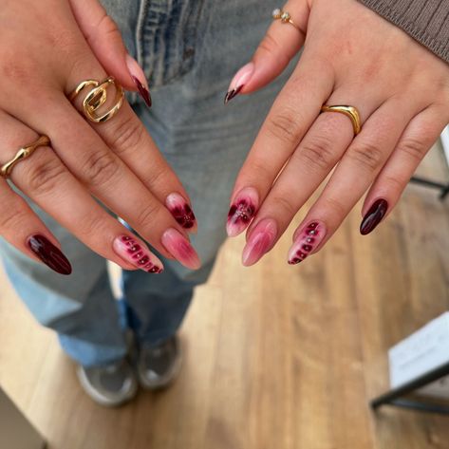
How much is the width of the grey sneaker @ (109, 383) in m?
0.098
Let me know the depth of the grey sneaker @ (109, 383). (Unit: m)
1.132
